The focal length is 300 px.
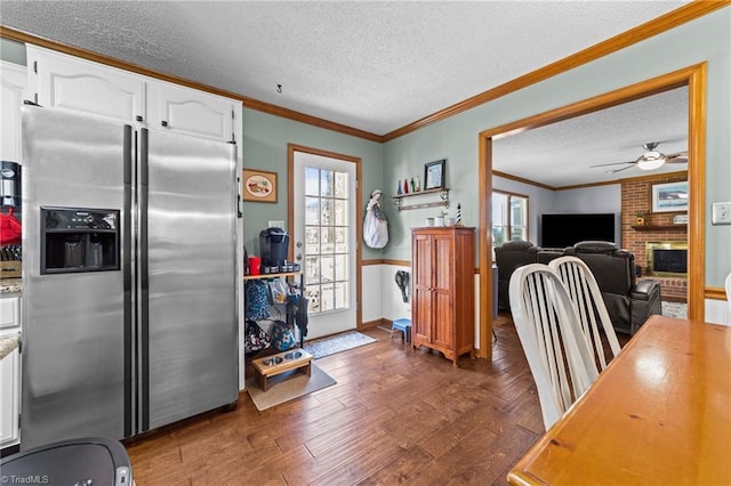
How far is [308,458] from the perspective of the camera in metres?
1.61

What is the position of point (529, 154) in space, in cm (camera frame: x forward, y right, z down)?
(459, 252, -136)

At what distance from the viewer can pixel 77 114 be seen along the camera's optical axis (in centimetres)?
157

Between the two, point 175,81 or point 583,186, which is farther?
point 583,186

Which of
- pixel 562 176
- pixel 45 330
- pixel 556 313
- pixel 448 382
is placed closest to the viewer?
pixel 556 313

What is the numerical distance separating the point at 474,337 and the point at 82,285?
293cm

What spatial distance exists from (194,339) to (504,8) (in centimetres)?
269

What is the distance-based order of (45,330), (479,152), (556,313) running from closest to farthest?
(556,313) → (45,330) → (479,152)

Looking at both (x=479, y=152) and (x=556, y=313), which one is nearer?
(x=556, y=313)

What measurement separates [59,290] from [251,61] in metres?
1.85

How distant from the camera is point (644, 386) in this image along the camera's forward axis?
724 mm

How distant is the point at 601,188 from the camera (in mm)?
6793

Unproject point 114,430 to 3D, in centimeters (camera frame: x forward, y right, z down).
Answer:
(165, -138, 104)

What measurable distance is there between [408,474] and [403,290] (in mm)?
2168

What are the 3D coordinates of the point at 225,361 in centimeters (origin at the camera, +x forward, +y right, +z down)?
(199, -93, 79)

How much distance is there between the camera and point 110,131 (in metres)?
1.64

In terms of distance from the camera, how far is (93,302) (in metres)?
1.59

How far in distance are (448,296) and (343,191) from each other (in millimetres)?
1751

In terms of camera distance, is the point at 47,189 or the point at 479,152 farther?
the point at 479,152

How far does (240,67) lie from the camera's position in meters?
2.28

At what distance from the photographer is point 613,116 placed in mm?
3240

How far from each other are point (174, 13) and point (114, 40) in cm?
58

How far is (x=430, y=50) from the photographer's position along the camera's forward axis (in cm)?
208
